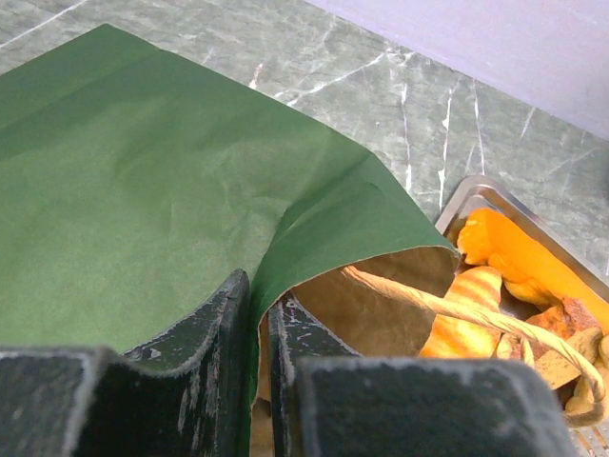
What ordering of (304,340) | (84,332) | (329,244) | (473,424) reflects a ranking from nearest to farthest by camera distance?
1. (473,424)
2. (304,340)
3. (329,244)
4. (84,332)

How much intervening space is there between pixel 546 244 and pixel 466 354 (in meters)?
0.20

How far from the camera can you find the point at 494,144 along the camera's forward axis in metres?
0.50

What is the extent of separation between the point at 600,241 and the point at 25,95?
599 mm

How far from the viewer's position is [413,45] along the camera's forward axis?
50.7 cm

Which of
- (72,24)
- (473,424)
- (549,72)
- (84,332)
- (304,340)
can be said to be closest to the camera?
(473,424)

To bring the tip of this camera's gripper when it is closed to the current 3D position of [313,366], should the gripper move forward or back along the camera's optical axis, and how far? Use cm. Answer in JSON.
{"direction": "back", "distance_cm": 11.4}

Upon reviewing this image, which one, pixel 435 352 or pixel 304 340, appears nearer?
pixel 304 340

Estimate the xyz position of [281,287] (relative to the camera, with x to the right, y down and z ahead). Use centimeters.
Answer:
(-0.7, 1.7, 11.7)

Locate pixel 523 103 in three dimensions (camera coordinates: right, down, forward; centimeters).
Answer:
(28.0, -16.0, 54.6)

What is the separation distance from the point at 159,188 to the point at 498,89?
45.9cm

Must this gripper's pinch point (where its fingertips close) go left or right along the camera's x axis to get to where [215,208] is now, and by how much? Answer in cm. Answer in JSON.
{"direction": "left", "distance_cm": 4.4}

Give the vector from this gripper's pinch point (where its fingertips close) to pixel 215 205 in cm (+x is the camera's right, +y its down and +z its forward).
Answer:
(-4.4, -3.4, 12.9)

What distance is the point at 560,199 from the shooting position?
501 mm

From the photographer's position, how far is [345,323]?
17.0 centimetres

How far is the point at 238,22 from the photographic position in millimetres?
432

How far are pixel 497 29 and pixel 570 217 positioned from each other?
23.0 centimetres

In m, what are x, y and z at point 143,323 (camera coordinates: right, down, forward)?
(-0.099, 0.058, 0.244)

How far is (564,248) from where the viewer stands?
1.507ft

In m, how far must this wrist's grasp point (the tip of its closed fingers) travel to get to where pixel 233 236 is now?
0.13

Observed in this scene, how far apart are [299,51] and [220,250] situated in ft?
0.90

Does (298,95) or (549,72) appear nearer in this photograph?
(298,95)

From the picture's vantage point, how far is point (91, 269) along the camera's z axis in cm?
24.5

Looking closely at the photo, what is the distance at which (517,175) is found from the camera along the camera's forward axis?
491 millimetres

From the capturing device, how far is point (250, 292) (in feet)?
0.41

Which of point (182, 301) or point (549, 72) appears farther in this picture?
point (549, 72)

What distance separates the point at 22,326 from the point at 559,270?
1.459ft
